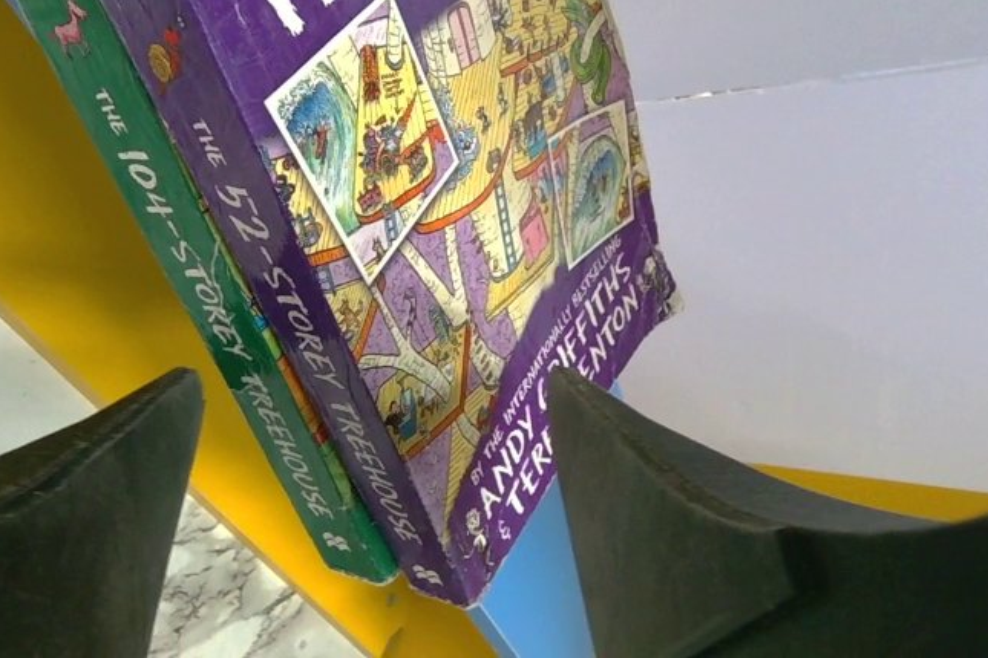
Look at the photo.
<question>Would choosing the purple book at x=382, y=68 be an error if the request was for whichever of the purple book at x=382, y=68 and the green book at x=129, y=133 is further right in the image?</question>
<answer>no</answer>
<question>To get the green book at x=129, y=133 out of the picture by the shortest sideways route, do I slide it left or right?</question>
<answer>left</answer>
